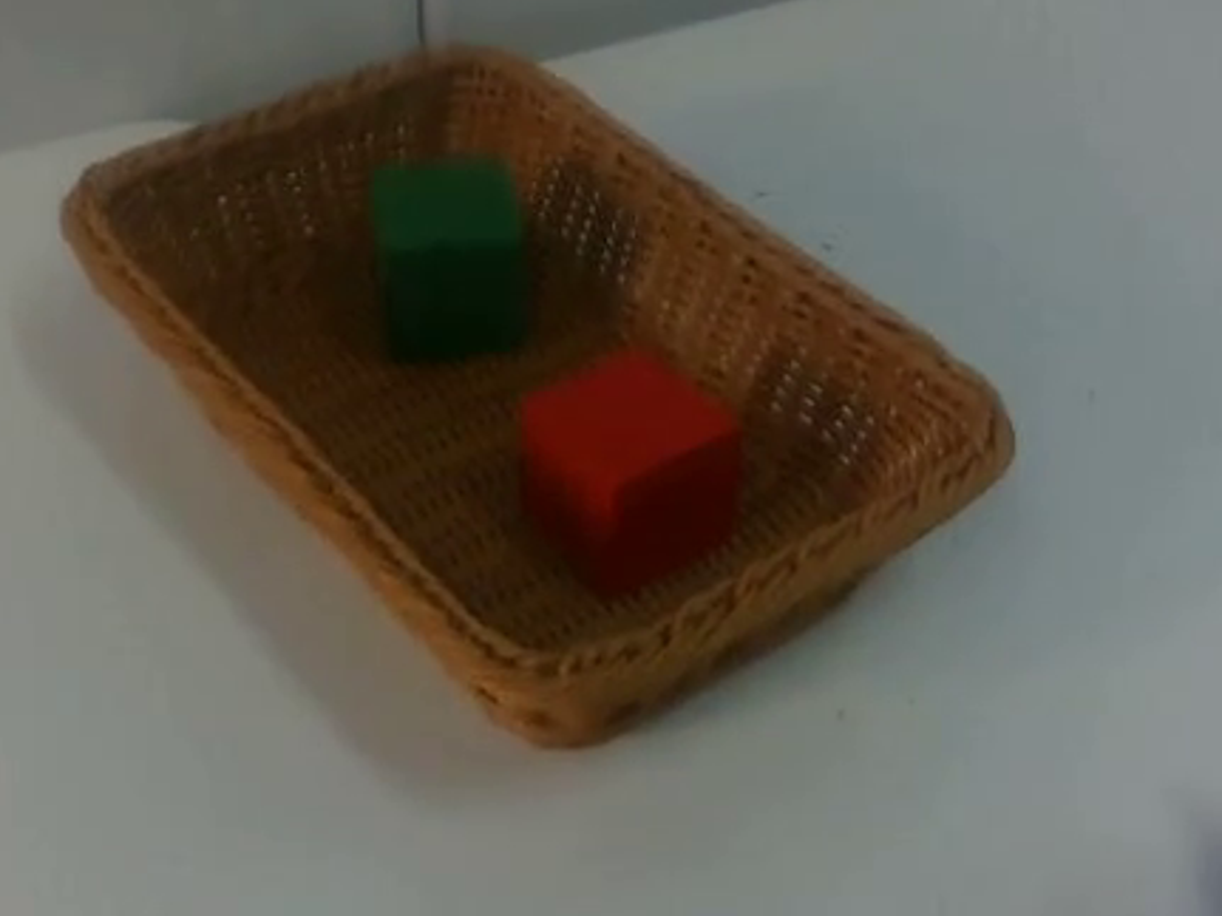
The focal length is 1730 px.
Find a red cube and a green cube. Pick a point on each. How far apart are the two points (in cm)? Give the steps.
Red cube: pixel (630, 455), depth ≈ 51.3 cm
Green cube: pixel (443, 214), depth ≈ 59.3 cm
Gap across the image ≈ 10.7 cm
Depth gap = 59.3 - 51.3 = 8.0 cm
Straight-line distance = sqrt(gap across the image^2 + depth gap^2) = sqrt(10.7^2 + 8.0^2) = 13.4 cm
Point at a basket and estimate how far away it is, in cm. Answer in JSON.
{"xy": [222, 233], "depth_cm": 63.1}
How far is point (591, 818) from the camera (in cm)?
50.1
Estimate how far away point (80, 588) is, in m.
0.56
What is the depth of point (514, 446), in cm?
59.2
